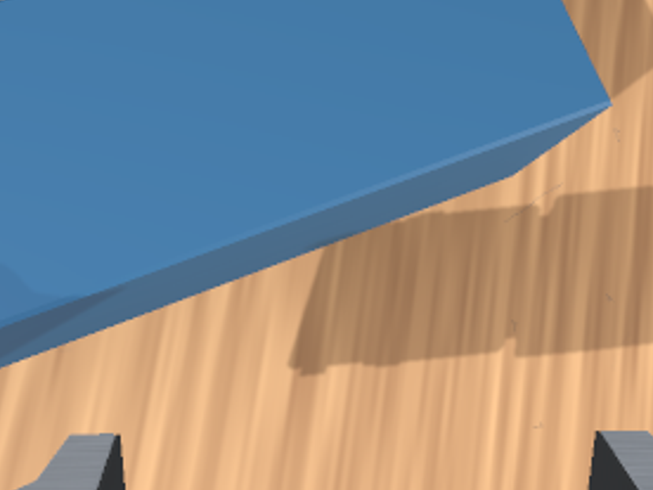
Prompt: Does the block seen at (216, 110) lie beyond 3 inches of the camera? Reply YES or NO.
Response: YES.

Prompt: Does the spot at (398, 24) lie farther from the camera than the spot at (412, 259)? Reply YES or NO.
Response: NO.

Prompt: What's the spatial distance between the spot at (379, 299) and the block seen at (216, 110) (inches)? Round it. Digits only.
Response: 3

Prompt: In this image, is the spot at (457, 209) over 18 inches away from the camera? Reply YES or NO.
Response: NO.

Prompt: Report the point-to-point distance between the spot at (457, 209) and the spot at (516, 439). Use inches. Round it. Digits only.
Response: 2

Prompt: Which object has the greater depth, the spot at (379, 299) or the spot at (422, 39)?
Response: spot at (379, 299)

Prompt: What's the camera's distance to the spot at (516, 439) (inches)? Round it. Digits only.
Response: 8

